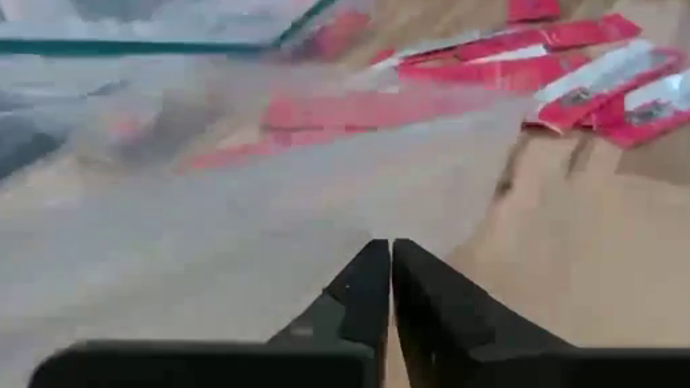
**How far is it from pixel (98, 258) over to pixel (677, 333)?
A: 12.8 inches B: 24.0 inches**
A

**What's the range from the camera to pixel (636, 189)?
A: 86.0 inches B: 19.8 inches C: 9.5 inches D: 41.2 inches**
C

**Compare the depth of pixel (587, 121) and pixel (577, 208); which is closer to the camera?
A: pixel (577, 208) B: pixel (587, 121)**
A

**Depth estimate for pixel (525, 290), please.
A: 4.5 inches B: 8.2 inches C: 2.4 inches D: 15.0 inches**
B

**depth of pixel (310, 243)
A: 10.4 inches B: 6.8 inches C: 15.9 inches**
A

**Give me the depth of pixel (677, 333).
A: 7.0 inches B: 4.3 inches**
A

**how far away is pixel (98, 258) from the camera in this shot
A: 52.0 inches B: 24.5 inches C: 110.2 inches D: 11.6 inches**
D

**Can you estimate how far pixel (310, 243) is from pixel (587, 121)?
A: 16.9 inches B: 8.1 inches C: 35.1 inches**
B

